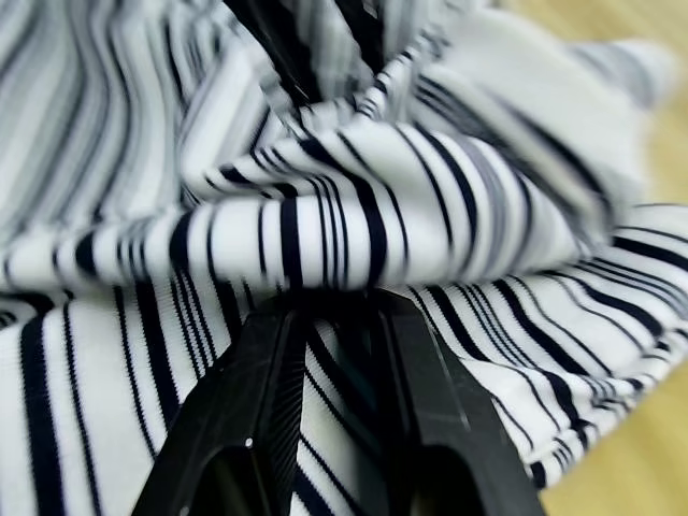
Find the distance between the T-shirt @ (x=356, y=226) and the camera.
7.6 centimeters
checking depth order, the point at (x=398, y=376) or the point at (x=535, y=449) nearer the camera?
the point at (x=398, y=376)
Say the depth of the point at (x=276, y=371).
6.3 centimeters
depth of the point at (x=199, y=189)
8.9 centimeters
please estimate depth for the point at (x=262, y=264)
7.6 centimeters
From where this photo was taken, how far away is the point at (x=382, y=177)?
7.7 centimeters
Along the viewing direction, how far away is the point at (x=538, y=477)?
8.3 centimeters
